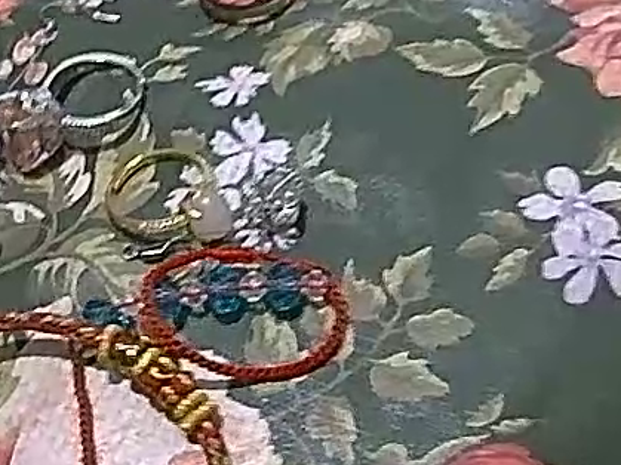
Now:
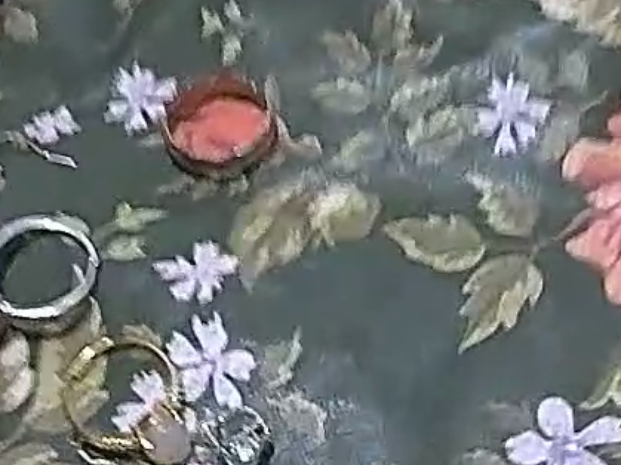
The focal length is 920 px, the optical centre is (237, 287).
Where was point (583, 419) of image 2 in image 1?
[587, 183]
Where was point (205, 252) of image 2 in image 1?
[240, 71]
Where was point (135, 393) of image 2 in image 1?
[183, 180]
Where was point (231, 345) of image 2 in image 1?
[269, 136]
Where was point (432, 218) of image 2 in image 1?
[438, 41]
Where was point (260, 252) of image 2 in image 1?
[288, 69]
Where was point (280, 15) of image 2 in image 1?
out of view
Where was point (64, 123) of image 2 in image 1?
out of view
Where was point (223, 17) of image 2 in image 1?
out of view
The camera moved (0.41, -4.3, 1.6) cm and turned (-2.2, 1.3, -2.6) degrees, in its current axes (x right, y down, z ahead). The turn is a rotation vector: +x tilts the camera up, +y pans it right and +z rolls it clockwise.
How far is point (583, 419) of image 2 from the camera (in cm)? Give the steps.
In image 1: (587, 183)
Lens distortion: too large to triangulate
Estimated depth ≈ 13.7 cm
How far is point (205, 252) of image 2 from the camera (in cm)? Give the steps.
In image 1: (240, 71)
Lens distortion: small
With the camera's turn undone = (240, 71) rotated by (2.2, -1.3, 2.6) degrees = (230, 33)
Parallax in y = 33 - 252 = -219 px
Pixels from centre = 33 - 287 = -254 px
Depth = (focal length × move down - pixels from centre × move ahead) / parallax = (920 × (-4.3) - (-254) × 1.6) / (-219) = (-3956 - (-406.4)) / (-219) = -3549.6 / (-219) = 16.2 cm
